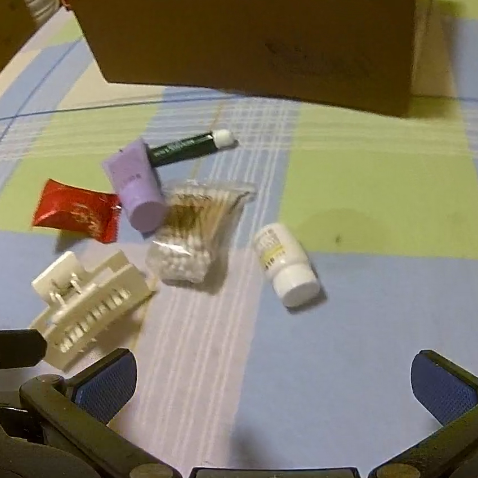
Planning a pinch grasp on the small bottle at (282, 257): how wide is it?
Options: 27 mm | 13 mm
Answer:
27 mm
Depth reading at the small bottle at (282, 257)?
Options: 28 mm | 59 mm | 254 mm | 122 mm
Answer:
254 mm
Report the longest visible dimension of the small bottle at (282, 257).
Options: 54 mm | 118 mm | 11 mm | 25 mm
Answer:
54 mm
Say how far the box at (186, 16) is from the small bottle at (282, 257).
Options: 154 mm | 230 mm
Answer:
230 mm
